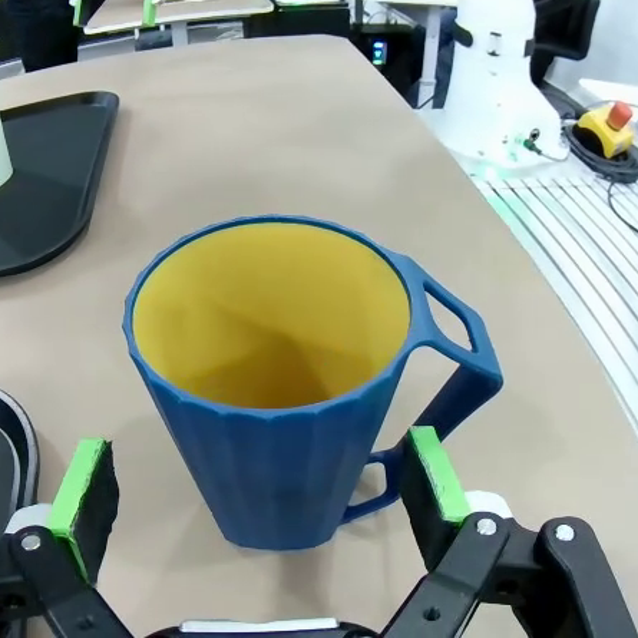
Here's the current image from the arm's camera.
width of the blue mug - 9 cm.
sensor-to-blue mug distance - 19 cm.
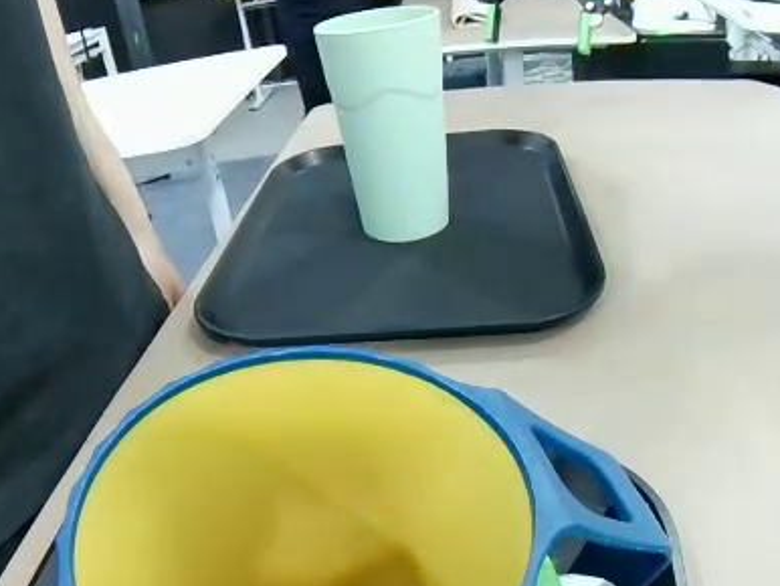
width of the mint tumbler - 7 cm.
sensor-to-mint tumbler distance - 46 cm.
